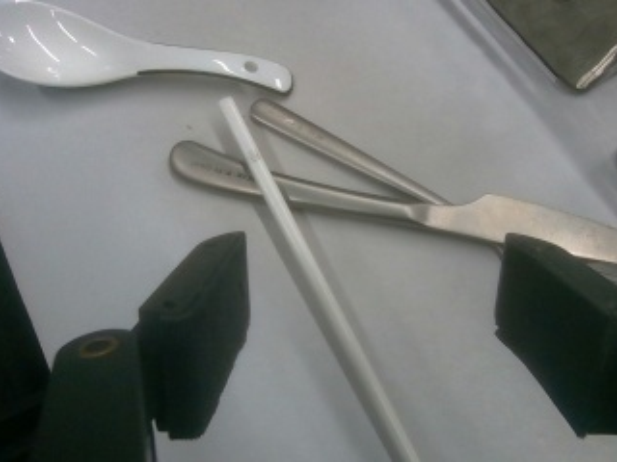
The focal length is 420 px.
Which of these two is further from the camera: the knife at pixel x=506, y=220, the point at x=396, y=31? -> the point at x=396, y=31
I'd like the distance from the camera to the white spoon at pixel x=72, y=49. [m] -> 0.193 m
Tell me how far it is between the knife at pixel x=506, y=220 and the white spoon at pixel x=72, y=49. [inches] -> 8.1 in
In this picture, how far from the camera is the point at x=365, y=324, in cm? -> 16.9 cm
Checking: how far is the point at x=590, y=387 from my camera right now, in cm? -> 6.8 cm
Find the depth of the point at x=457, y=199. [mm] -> 188 mm
